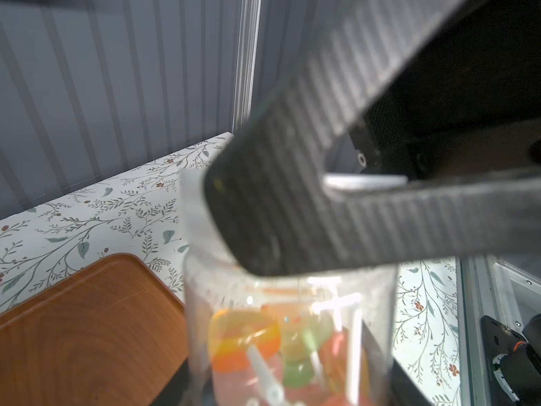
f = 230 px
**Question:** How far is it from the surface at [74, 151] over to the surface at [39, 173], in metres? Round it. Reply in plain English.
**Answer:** The distance is about 0.06 meters.

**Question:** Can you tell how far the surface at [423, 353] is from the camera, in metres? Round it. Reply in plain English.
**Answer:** That's 0.34 meters.

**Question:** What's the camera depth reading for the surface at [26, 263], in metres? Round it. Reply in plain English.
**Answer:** 0.35 meters or so.

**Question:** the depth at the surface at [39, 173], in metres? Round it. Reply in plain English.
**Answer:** Its depth is about 0.42 meters.

